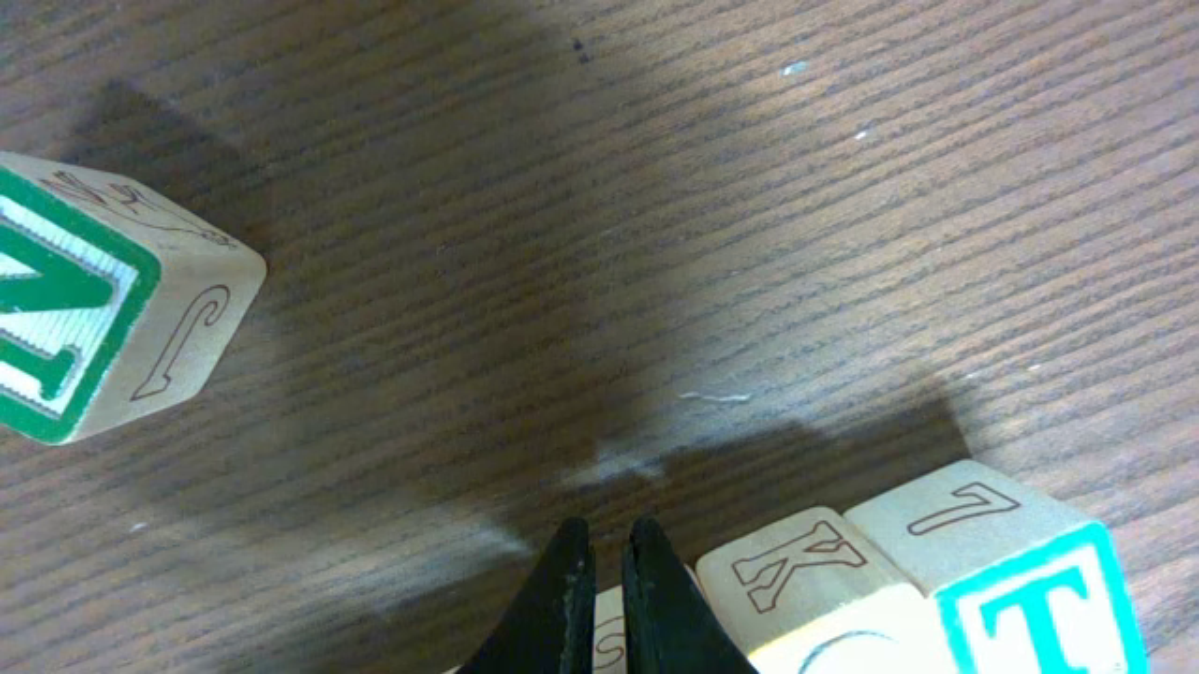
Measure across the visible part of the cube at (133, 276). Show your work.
Real size ≈ 3.7 cm
Opposite edges: (133, 180), (133, 418)
Apparent size = 418 − 180 = 238 px
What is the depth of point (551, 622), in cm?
6.6
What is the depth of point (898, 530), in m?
0.11
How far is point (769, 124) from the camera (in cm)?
11.0
